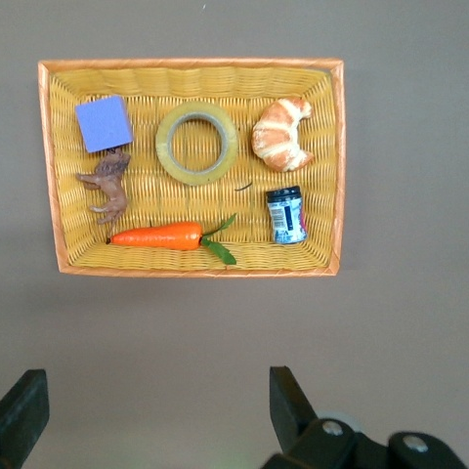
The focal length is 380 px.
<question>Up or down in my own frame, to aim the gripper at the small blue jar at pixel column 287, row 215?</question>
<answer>In gripper coordinates, the vertical direction toward the small blue jar at pixel column 287, row 215 is up.</answer>
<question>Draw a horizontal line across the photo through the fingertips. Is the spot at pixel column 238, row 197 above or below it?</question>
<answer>The spot at pixel column 238, row 197 appears above the fingertips in the photo.</answer>
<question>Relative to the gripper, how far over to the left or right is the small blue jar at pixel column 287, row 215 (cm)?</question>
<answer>For the small blue jar at pixel column 287, row 215: 15.8 centimeters right.</answer>
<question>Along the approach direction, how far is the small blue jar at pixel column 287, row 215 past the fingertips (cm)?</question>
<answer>37.0 centimeters in the pointing direction.</answer>
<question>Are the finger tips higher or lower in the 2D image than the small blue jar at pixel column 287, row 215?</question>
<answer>In the 2D image, the finger tips appear lower than the small blue jar at pixel column 287, row 215.</answer>
